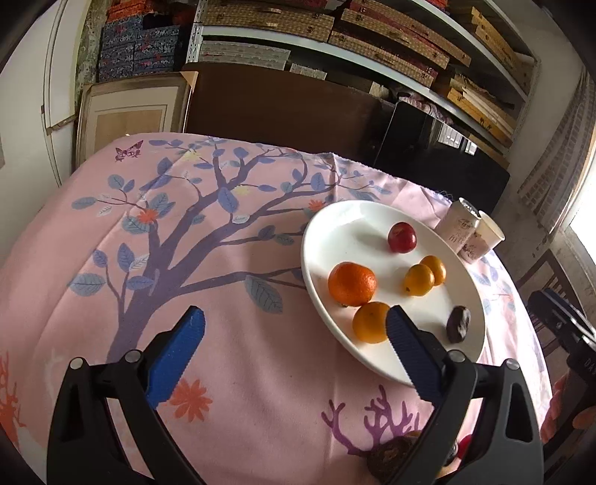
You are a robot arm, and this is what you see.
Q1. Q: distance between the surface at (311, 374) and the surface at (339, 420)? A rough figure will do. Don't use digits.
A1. five centimetres

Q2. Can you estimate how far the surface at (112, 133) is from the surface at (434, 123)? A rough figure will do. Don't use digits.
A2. one hundred forty-eight centimetres

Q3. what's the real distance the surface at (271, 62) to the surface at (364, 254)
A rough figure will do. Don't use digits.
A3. ninety-four centimetres

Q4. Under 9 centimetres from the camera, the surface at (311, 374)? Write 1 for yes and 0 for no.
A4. 0

